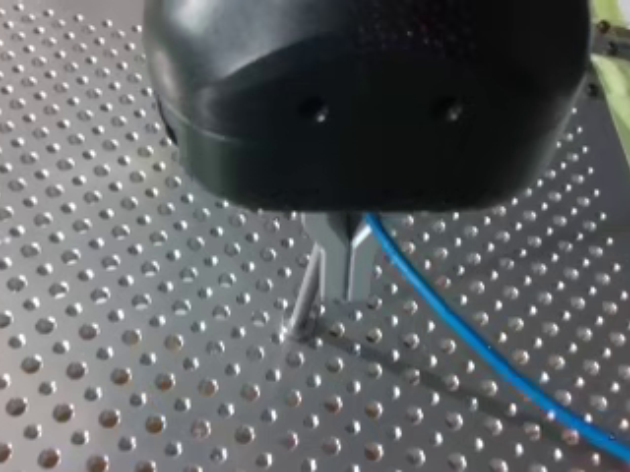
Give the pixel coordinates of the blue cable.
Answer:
(487, 358)

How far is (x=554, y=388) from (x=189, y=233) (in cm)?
21.0

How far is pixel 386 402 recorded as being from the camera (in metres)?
0.291

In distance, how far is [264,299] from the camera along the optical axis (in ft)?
1.021

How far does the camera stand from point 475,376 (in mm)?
308

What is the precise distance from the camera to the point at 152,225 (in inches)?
12.84

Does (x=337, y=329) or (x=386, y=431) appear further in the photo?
(x=337, y=329)

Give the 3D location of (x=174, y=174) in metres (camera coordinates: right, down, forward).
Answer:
(-0.082, -0.036, 0.350)

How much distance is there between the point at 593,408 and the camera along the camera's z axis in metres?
0.310

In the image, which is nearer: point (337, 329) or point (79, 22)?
point (337, 329)

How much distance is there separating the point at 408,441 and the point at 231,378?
0.292 feet

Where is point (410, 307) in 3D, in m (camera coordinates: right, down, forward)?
(0.052, 0.040, 0.328)

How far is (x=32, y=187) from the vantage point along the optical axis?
1.071ft

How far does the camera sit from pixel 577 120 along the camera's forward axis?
0.446 meters

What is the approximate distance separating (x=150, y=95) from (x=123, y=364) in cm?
18.4

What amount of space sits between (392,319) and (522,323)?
74 millimetres

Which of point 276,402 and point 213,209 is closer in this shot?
point 276,402

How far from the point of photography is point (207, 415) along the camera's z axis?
27.1 centimetres
